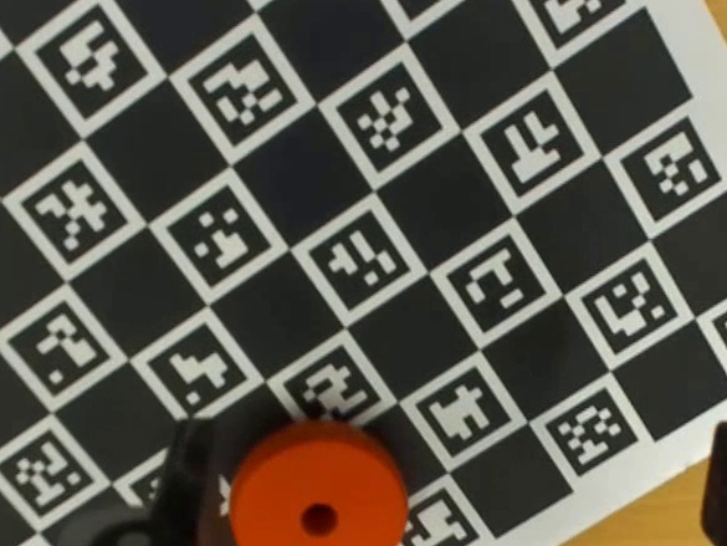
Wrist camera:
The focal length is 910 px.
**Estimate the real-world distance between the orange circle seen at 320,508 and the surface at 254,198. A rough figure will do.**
66 mm

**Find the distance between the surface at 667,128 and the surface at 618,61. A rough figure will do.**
17 mm

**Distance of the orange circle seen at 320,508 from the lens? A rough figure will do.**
190 mm

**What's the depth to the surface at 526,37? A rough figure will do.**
176 mm

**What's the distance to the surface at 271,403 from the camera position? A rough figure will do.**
189 mm

